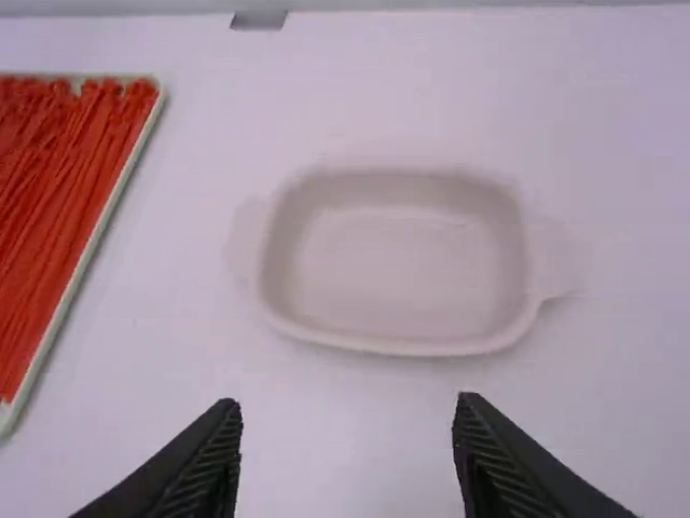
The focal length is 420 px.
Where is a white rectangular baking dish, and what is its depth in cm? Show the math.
Position in the image: (392, 342)
Endpoints: (236, 262), (562, 262)
Apparent span = 562 - 236 = 326 px
True span ~ 22.4 cm
Distance from the camera = focal length * true span / apparent span = 420 * 22.4 / 326 = 28.9 cm
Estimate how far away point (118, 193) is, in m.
0.38
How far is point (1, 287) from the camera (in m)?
0.35
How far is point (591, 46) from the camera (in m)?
0.41
